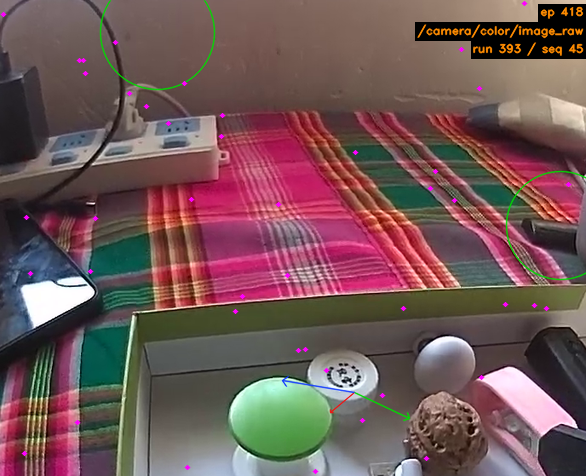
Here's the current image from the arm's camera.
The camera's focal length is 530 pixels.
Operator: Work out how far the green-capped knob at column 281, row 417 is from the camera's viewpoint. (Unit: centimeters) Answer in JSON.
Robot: {"answer_cm": 15.7}
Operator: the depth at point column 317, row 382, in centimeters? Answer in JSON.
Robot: {"answer_cm": 18.5}
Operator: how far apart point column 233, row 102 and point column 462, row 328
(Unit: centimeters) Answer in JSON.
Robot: {"answer_cm": 37.3}
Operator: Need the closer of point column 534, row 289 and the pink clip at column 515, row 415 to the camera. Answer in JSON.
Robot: {"answer": "pink clip at column 515, row 415"}
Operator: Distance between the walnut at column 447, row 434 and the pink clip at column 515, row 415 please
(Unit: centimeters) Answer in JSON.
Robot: {"answer_cm": 3.6}
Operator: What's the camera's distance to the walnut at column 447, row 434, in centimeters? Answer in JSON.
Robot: {"answer_cm": 15.9}
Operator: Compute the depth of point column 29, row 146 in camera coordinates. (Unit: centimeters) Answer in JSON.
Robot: {"answer_cm": 35.2}
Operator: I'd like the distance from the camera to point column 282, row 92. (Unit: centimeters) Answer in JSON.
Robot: {"answer_cm": 52.8}
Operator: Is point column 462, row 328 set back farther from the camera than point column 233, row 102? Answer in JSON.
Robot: {"answer": false}
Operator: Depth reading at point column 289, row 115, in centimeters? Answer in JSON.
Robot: {"answer_cm": 49.1}
